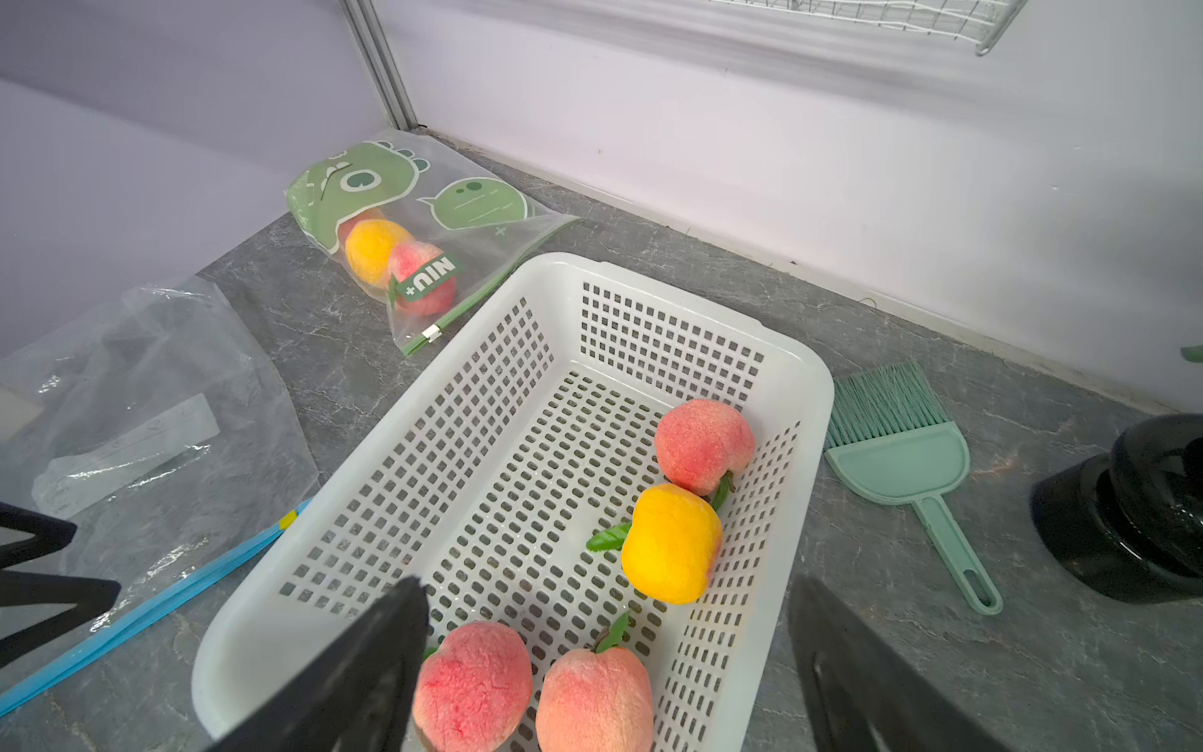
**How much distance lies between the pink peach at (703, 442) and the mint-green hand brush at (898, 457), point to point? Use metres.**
0.19 m

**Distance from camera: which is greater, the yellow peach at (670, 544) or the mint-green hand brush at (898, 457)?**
the mint-green hand brush

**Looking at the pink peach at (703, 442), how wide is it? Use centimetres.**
7 cm

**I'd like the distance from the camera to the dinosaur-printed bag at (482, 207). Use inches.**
21 in

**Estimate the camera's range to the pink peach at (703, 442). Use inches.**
12 in

